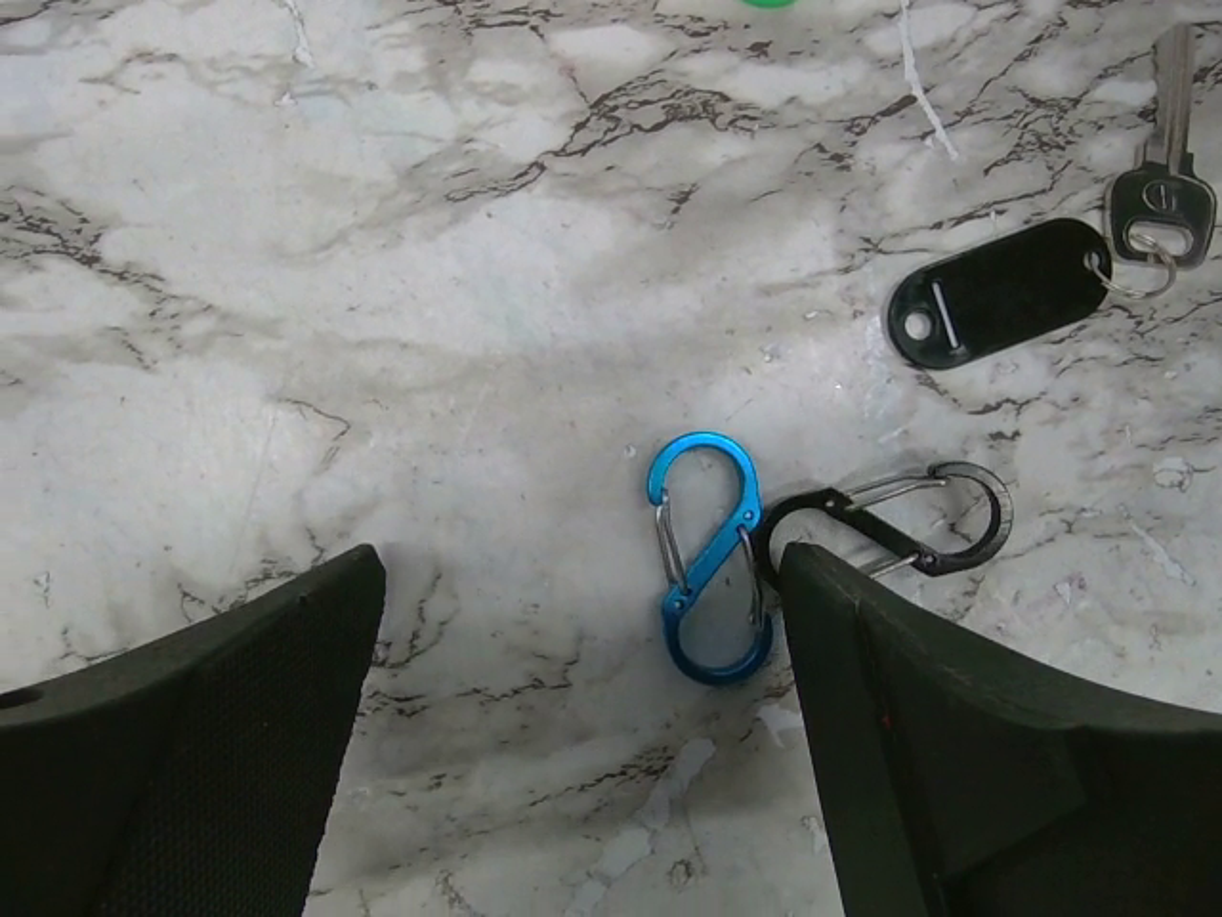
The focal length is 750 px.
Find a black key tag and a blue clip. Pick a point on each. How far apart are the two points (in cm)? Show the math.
Black key tag: pixel (1024, 285), depth ≈ 15.5 cm
Blue clip: pixel (736, 530), depth ≈ 15.5 cm
Gap in the image plane ≈ 7.9 cm
Depth gap = 15.5 - 15.5 = 0.0 cm
Distance = √(gap in the image plane² + depth gap²) = √(7.9² + 0.0²) = 7.9 cm
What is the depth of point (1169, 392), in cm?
16.0
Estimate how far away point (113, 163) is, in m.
0.150
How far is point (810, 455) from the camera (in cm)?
15.7
